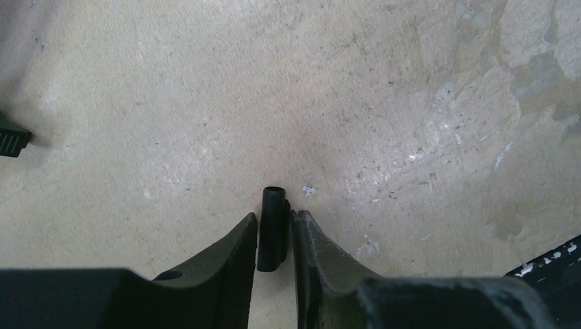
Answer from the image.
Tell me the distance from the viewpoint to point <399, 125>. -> 14.4 cm.
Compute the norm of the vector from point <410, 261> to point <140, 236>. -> 14.4 cm.
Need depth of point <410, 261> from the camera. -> 15.7 cm.
